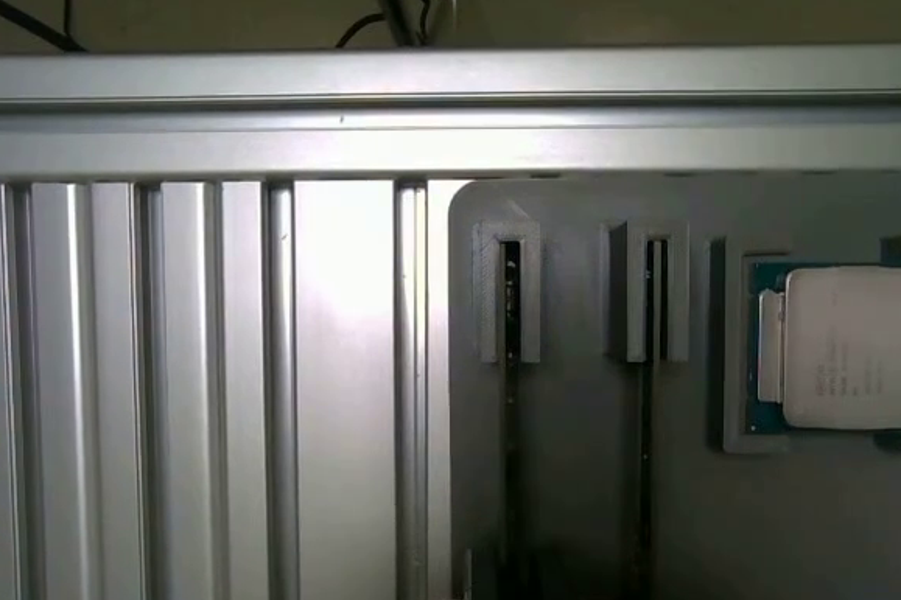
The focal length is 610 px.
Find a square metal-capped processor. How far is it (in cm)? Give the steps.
Location: (858, 327)
Opposite edges: (856, 429), (859, 266)
Span in the image = sqrt((859 - 856)^2 + (429 - 266)^2) = 163 px
Physical span ≈ 4.2 cm
Distance from the camera = focal length * physical span / span in the image = 610 * 4.2 / 163 = 15.7 cm
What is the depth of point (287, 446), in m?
0.188
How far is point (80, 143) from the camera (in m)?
0.182
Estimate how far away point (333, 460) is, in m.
0.184
